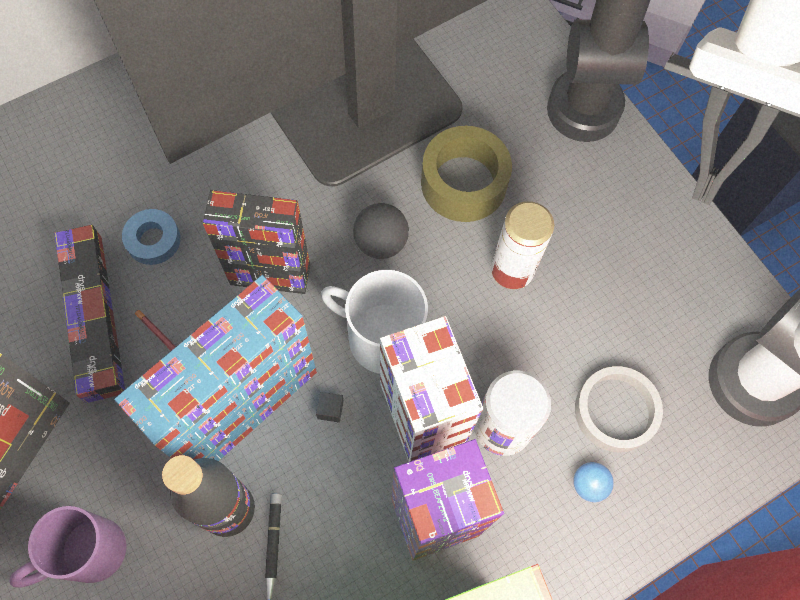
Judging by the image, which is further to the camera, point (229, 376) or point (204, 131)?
point (204, 131)

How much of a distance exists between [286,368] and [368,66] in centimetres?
36.6

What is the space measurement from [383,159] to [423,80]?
0.424 ft

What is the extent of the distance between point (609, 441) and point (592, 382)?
69mm

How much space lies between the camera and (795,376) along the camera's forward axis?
2.814ft

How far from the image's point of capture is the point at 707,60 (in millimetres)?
596

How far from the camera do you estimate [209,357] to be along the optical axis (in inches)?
30.59

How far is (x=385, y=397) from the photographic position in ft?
3.167

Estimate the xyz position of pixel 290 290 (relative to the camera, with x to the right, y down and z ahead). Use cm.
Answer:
(-13.1, -1.1, 100.6)

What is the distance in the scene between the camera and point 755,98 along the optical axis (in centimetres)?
60.5

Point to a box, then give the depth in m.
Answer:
[223, 376], 0.771 m

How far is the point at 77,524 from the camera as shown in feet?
2.960

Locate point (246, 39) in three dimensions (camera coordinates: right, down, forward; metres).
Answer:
(-0.157, -0.266, 0.862)

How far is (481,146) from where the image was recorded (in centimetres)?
105.0

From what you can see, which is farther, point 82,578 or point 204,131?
point 204,131

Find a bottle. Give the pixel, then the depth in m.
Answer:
[208, 495], 0.755 m

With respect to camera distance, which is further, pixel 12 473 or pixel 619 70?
pixel 619 70

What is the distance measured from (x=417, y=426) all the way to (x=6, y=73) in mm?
705

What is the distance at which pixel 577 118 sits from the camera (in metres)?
1.069
